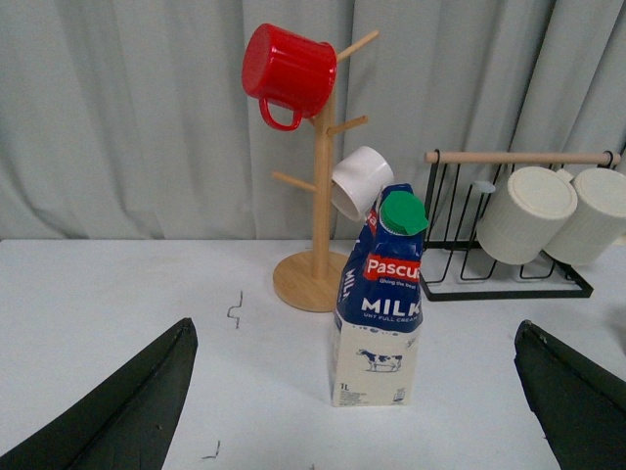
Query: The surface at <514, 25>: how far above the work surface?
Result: 312 millimetres.
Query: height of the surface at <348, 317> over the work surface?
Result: 118 millimetres.
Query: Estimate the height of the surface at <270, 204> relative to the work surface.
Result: 75 millimetres.
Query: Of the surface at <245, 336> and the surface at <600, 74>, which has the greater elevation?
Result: The surface at <600, 74>.
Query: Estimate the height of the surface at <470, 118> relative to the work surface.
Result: 202 millimetres.
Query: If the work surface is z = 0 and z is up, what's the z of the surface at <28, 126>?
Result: 192 millimetres.
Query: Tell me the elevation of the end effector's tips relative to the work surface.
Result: 255 millimetres.
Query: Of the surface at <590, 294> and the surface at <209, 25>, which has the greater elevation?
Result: The surface at <209, 25>.
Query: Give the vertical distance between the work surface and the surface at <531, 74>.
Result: 256 millimetres.
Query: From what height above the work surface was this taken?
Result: 325 millimetres.
